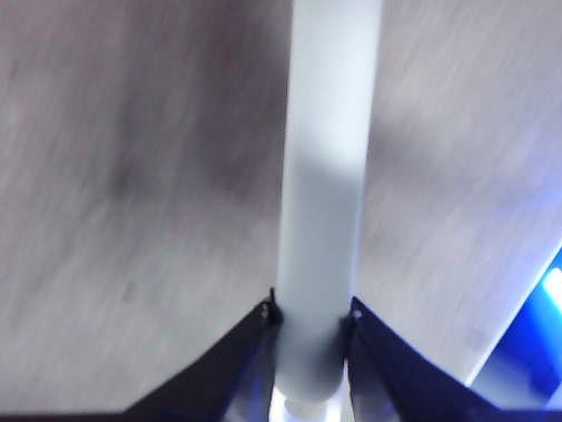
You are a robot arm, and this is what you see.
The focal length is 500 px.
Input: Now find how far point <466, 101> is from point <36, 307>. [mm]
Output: Approximately 225 mm.
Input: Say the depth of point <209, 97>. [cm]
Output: 22.8 cm from the camera.
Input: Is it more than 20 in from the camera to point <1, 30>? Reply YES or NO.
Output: NO.
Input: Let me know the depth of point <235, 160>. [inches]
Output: 8.9 in.
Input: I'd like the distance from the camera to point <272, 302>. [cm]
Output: It's about 12.6 cm away.
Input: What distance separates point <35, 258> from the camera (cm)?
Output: 25.8 cm, roughly.
